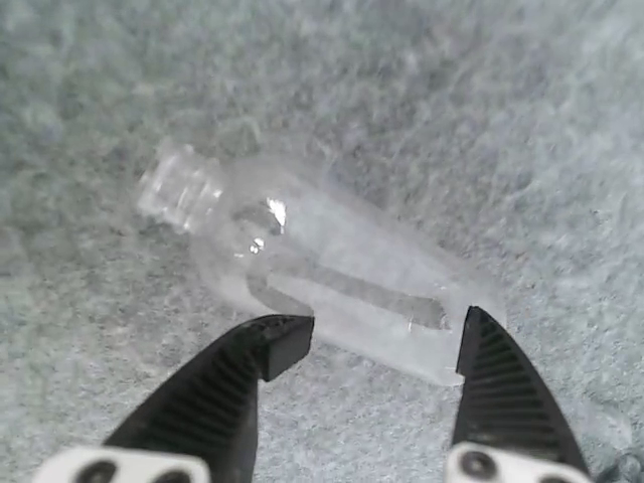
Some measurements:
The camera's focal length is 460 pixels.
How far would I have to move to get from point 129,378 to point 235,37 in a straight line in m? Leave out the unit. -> 0.121
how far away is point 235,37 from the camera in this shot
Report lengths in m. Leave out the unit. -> 0.110
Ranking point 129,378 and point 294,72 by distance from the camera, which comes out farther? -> point 129,378
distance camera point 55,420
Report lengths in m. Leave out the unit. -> 0.162
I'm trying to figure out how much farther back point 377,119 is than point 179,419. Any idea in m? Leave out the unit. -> 0.044
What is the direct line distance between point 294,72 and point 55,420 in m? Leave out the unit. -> 0.144
